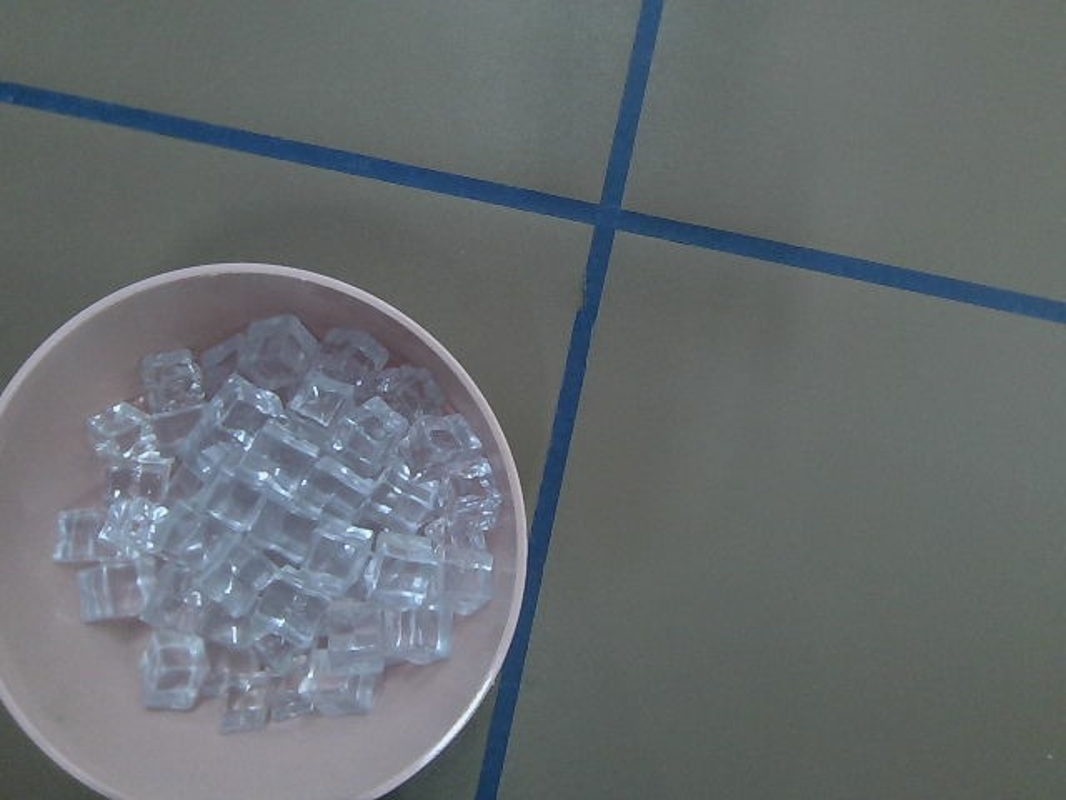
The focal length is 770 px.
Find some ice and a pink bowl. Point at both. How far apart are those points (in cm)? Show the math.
Ice: at (172, 379), depth ≈ 32.1 cm
Pink bowl: at (69, 674), depth ≈ 30.0 cm
Gap across the image ≈ 12.0 cm
Depth gap = 32.1 − 30.0 = 2.1 cm
Total distance = √(gap across the image² + depth gap²) = √(12.0² + 2.1²) = 12.2 cm
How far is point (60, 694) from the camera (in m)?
0.292
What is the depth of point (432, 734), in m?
0.289
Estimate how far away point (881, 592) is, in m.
0.373
